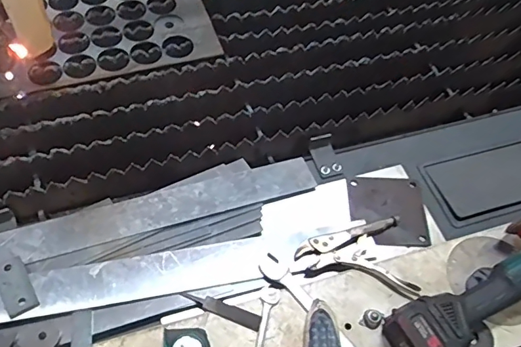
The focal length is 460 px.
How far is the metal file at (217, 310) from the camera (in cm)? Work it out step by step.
Edges: (180, 292), (260, 325)
Physical size ≈ 14.7 cm
Size in pixels = √((260 − 180)² + (325 − 292)²) = 87 px
Depth = focal length × physical size / size in pixels = 460 × 14.7 / 87 = 77.7 cm
